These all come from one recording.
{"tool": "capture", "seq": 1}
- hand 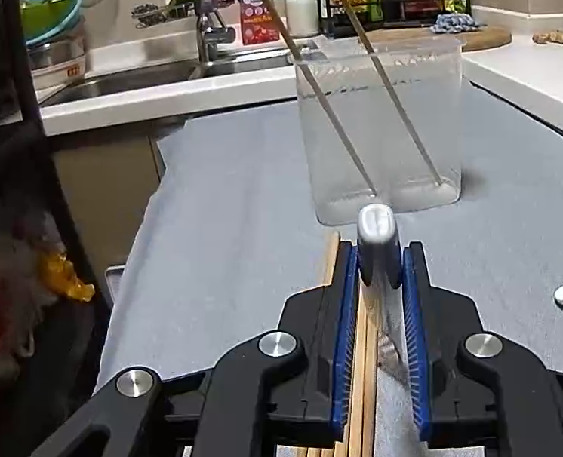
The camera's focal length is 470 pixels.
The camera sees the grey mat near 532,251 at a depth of 33.3 centimetres.
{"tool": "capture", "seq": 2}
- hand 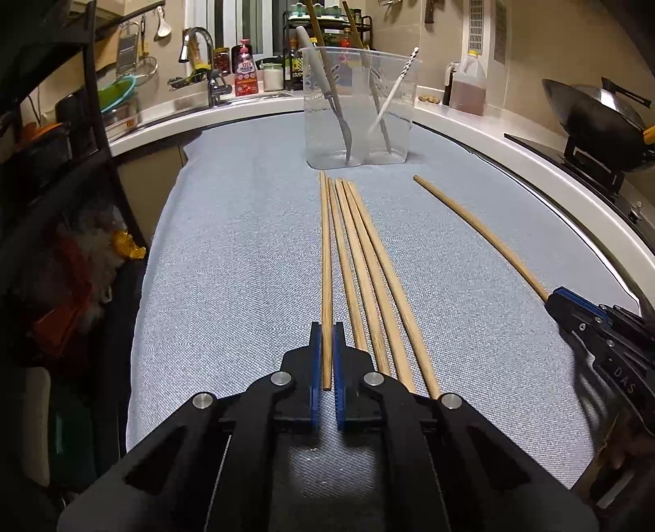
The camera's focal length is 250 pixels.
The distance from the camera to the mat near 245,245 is 18.6 centimetres.
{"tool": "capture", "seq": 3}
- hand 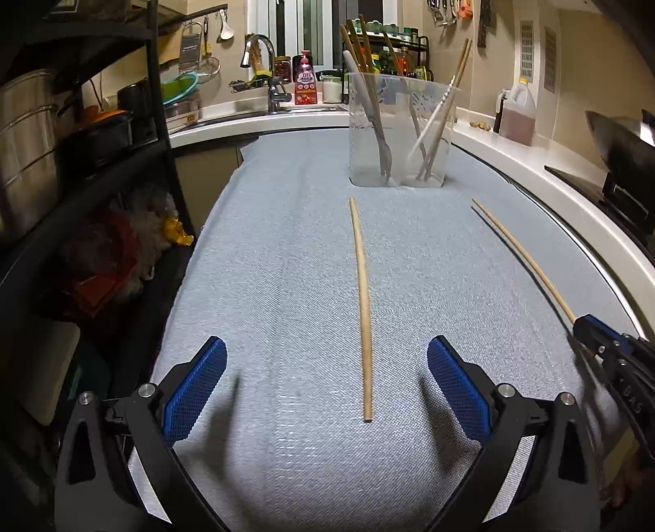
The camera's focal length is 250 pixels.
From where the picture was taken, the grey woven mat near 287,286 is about 18.3 centimetres away.
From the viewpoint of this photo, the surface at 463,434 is 9.7 centimetres away.
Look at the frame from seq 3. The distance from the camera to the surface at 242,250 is 22.0 centimetres.
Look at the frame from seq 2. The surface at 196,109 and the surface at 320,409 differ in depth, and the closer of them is the surface at 320,409.
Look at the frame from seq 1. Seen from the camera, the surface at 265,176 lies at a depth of 54.1 centimetres.
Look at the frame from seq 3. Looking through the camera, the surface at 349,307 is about 16.9 centimetres away.
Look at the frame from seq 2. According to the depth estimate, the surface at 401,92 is 26.4 centimetres from the camera.
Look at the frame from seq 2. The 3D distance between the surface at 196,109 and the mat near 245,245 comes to 101.7 centimetres.
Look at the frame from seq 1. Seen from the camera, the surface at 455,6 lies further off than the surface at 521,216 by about 70.9 centimetres.
